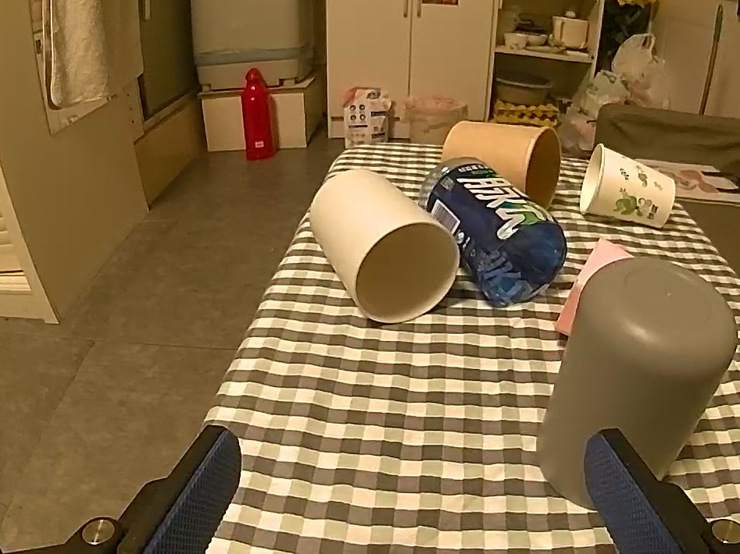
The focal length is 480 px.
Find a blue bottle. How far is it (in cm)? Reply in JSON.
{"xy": [498, 229], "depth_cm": 28.8}
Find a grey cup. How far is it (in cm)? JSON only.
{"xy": [636, 378], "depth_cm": 15.5}
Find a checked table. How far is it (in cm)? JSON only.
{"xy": [414, 470], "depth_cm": 21.9}
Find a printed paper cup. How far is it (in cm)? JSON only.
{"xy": [627, 193], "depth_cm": 40.1}
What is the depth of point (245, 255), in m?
1.291
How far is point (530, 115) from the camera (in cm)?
203.6
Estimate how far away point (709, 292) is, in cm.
16.8
